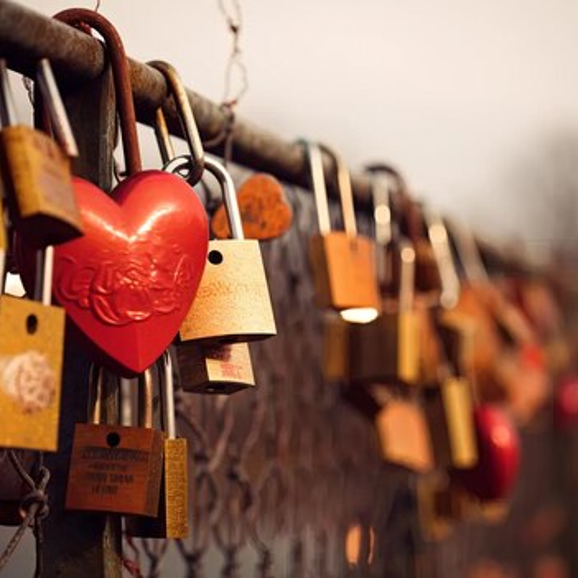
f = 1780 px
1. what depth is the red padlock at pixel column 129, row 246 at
52.4 cm
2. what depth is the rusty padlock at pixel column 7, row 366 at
46.6 cm
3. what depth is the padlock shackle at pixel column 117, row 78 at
57.5 cm
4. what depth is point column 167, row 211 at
53.7 cm
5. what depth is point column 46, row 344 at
48.0 cm
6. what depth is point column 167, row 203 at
53.9 cm
